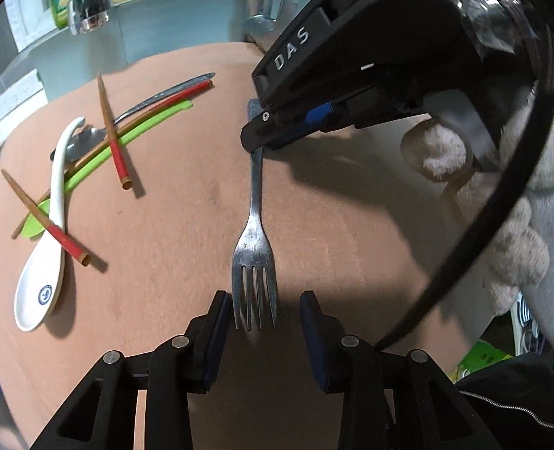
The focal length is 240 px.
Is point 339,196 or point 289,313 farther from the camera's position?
point 339,196

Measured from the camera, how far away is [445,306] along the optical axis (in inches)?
5.80

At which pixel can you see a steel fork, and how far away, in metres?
[254, 212], 0.145 metres

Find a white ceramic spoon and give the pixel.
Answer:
(46,258)

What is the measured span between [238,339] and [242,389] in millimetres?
29

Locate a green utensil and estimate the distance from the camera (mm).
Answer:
(132, 136), 152 mm

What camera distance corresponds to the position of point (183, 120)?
0.550ft

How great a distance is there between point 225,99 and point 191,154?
0.069 m

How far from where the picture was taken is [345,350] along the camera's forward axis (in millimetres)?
71

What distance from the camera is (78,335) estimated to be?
0.307 feet

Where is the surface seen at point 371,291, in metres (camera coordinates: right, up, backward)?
(0.061, -0.042, -0.140)

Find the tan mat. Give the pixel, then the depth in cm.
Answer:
[346, 231], 15.4 cm

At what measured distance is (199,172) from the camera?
5.94 inches

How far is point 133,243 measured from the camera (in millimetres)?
124

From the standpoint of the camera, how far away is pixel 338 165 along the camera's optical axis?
0.579 ft

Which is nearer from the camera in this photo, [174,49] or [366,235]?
[366,235]

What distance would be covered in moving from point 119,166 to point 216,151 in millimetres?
70

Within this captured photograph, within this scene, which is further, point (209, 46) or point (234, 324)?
point (209, 46)

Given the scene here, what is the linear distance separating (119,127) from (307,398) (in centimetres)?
24.1

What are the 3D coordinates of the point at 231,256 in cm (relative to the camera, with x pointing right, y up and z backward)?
(-2.6, -1.8, -13.3)

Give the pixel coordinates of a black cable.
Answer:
[480,250]

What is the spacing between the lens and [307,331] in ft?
0.313
